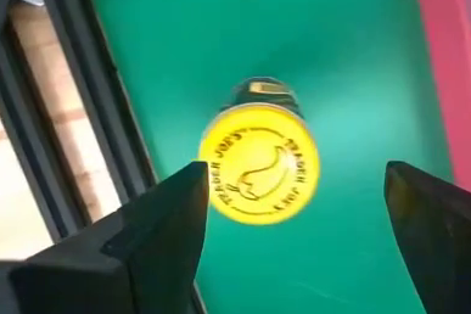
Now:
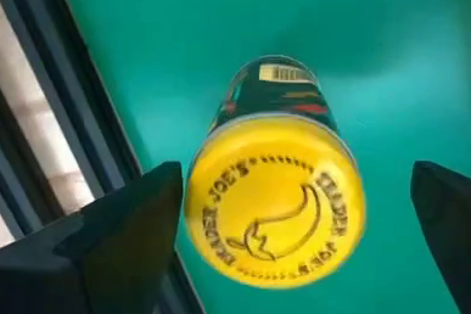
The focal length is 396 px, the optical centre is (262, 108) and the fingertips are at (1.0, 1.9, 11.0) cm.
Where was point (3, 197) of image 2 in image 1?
[40, 189]
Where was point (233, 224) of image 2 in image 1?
[230, 174]
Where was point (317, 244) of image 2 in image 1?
[286, 188]
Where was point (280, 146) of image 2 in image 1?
[262, 121]
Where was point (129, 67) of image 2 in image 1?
[148, 84]
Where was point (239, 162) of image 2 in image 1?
[235, 131]
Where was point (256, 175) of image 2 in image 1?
[246, 140]
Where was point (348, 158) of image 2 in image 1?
[308, 132]
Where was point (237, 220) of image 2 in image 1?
[233, 171]
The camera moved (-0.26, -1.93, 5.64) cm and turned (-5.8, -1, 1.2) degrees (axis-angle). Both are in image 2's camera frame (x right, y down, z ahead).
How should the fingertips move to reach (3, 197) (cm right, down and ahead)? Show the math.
Same point in image 1: (40, 189)
Lens distortion: small
Without the rotation = (40, 189) rotated by (5.8, 1, -1.2) degrees = (54, 152)
Shift in x = 54 - 3 = 51 px
Pixels from centre = 54 - 262 = -208 px
Depth = (focal length × move right - pixels from centre × move ahead) / shift = (396 × (-0.26) - (-208) × 5.64) / 51 = (-102.96 - (-1173.12)) / 51 = 1070.16 / 51 = 21.0 cm
Right of the camera ≈ -14.0 cm
Down from the camera ≈ 4.8 cm
From the fingertips = (right, down, depth) - fingertips = (-14.0, 4.8, 21.0) - (1.0, 1.9, 11.0) = (-15.0, 2.9, 10.0) cm
Between the fingers? no
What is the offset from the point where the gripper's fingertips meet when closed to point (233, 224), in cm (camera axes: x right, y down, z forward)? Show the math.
Same point in image 1: (230, 174)
Lens distortion: small
Without the rotation = (230, 174) rotated by (5.8, 1, -1.2) degrees = (238, 134)
Shift in y = 134 - 224 = -90 px
Pixels from centre = 134 - 108 = 26 px
Depth = (focal length × move down - pixels from centre × move ahead) / shift = (396 × (-1.93) - 26 × 5.64) / (-90) = (-764.28 - 146.64) / (-90) = -910.92 / (-90) = 10.1 cm
Right of the camera = (x - centre x) × depth / focal length = (233 - 262) × 10.1 / 396 = -0.7 cm
Down from the camera = (y - centre y) × depth / focal length = (224 - 108) × 10.1 / 396 = 3.0 cm
From the fingertips = (right, down, depth) - fingertips = (-0.7, 3.0, 10.1) - (1.0, 1.9, 11.0) = (-1.7, 1.1, -0.9) cm
Between the fingers? yes
